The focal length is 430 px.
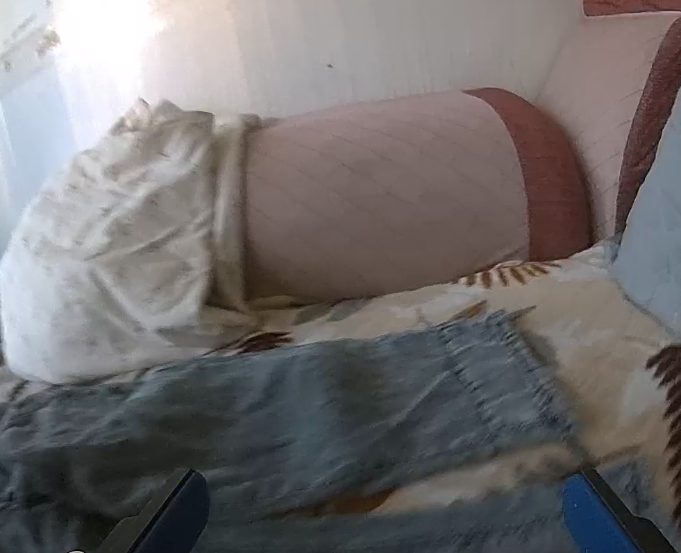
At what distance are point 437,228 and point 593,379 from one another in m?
0.252

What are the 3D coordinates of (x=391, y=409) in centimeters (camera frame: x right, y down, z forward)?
(3.7, 9.7, 30.0)

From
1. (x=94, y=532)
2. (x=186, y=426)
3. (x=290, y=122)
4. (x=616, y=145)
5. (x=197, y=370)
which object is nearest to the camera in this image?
(x=94, y=532)

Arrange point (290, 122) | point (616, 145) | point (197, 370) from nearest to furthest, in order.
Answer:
point (197, 370) → point (616, 145) → point (290, 122)

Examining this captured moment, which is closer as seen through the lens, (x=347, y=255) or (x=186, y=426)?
(x=186, y=426)

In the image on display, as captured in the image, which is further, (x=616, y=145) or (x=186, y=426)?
(x=616, y=145)

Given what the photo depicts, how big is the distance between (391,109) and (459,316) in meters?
0.302

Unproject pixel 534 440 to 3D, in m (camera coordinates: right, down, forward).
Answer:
(0.128, 0.106, 0.245)

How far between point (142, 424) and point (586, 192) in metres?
0.578

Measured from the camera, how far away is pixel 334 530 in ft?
0.734

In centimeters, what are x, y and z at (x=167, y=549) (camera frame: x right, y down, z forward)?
(-4.1, 5.9, 7.6)

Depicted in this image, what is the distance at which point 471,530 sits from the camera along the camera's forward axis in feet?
0.670

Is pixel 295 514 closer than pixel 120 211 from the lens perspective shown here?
Yes

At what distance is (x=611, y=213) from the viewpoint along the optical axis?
0.475 metres

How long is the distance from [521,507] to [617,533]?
0.174 metres

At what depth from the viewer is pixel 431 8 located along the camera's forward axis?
62.7cm

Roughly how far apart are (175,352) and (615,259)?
0.500 m

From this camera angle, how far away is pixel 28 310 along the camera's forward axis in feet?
1.451

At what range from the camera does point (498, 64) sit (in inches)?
26.04

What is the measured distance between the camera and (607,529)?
66 millimetres

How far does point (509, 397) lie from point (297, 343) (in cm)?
21.8

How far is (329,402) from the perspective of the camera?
0.311 metres

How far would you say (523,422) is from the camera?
0.257m
